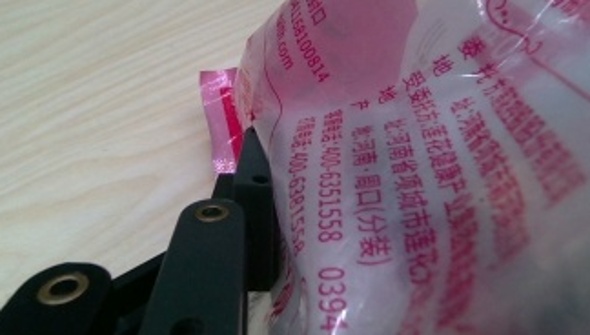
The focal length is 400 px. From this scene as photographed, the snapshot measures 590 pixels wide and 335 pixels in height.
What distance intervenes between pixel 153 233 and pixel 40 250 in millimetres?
42

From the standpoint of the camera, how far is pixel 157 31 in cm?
22.3

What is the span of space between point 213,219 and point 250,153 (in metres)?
0.03

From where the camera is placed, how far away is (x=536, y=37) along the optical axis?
83 millimetres

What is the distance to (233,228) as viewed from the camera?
2.90 inches

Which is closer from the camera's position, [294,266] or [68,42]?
[294,266]

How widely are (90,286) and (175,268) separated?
0.01m

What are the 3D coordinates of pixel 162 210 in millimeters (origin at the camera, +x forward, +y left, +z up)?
(161, 54, -17)

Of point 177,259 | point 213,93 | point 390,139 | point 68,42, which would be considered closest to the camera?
point 177,259

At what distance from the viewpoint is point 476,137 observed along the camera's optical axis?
0.08 m

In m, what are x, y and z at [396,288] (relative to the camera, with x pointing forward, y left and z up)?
(0.067, -0.017, -0.020)

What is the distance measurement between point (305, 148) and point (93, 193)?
115mm

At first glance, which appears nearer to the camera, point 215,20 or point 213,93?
point 213,93

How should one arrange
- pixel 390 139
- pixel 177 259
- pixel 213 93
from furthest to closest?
pixel 213 93
pixel 390 139
pixel 177 259

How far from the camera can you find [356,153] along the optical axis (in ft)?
0.28

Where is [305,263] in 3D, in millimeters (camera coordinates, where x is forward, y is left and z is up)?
(73, -2, -18)

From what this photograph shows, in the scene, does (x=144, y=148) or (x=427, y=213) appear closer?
(x=427, y=213)

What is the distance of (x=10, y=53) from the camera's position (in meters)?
0.21

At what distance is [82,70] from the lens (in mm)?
203

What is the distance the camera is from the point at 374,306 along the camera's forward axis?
0.216 feet

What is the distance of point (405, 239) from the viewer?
0.234 feet

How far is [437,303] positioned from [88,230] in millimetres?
138

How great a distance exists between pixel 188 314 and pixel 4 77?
20.8 centimetres
